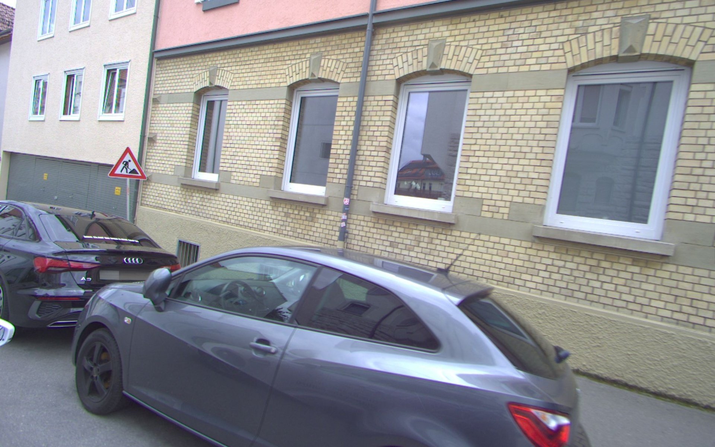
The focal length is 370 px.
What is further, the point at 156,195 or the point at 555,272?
the point at 156,195

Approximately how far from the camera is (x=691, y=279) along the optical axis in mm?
3883

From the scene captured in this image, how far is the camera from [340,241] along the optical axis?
6.00 meters

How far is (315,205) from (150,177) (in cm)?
520

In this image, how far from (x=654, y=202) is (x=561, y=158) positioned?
3.64 ft

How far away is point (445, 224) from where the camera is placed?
5.19 m

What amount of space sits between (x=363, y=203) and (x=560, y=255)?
289 centimetres

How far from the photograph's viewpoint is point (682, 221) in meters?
3.91

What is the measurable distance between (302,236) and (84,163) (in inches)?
364

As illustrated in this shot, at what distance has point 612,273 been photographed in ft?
13.9

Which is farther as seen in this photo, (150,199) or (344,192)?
(150,199)

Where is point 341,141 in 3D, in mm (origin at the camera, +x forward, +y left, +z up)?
(6217, 296, 1494)

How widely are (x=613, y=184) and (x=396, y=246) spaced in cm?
290

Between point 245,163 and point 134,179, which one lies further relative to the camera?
point 134,179

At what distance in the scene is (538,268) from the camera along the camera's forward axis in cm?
463

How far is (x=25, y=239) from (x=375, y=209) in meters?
4.26

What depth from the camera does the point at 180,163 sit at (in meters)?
8.52

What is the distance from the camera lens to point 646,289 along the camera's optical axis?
4.09 m

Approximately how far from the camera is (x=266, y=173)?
23.2 feet

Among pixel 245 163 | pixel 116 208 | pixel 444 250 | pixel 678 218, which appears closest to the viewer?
pixel 678 218

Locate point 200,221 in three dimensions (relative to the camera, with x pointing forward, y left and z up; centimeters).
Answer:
(800, 346, 25)

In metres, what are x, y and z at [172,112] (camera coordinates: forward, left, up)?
(8.78, 4.46, 2.78)

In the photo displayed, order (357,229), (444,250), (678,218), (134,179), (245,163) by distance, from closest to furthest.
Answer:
(678,218)
(444,250)
(357,229)
(245,163)
(134,179)
